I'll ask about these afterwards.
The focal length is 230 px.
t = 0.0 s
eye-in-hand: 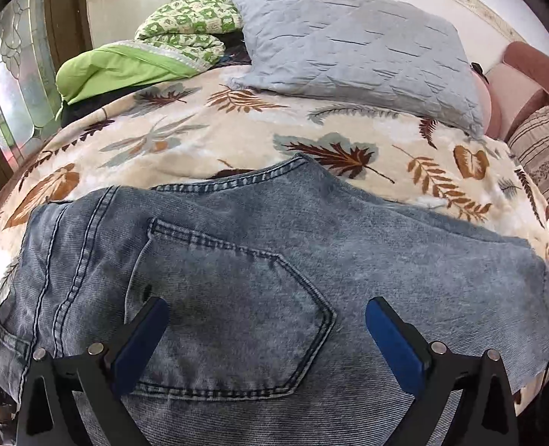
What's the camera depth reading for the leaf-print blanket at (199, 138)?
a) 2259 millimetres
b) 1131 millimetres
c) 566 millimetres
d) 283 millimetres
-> d
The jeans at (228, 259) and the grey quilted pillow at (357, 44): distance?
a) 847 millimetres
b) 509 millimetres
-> b
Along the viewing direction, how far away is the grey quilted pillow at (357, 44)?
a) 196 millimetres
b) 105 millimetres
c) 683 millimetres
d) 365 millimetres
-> d
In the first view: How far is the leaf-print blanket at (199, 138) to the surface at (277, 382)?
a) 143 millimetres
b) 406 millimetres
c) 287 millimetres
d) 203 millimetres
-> c
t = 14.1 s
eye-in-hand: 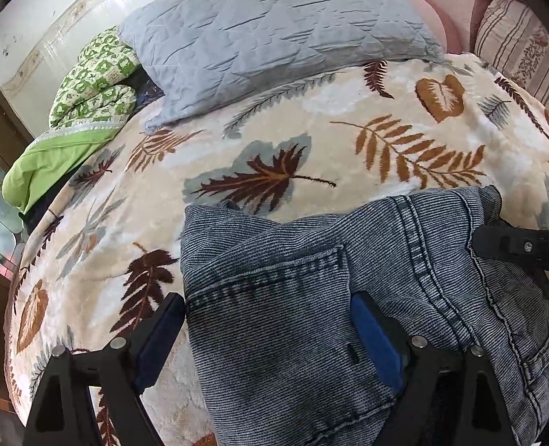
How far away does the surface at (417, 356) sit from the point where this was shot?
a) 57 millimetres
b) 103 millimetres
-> a
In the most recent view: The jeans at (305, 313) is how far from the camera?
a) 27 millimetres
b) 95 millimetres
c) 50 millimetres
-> b
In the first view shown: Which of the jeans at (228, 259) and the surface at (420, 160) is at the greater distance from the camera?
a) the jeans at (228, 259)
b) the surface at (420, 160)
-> b
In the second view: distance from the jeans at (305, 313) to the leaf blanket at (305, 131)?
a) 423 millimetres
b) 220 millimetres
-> b
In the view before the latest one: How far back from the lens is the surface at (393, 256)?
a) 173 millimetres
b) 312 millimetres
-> a
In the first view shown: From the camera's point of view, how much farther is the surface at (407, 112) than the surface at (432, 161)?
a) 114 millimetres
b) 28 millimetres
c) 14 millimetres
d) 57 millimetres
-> a
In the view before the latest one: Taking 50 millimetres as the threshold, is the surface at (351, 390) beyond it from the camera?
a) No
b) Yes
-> b
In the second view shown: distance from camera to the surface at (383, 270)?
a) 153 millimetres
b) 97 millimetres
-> b
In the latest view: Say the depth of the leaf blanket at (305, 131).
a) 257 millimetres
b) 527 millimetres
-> a
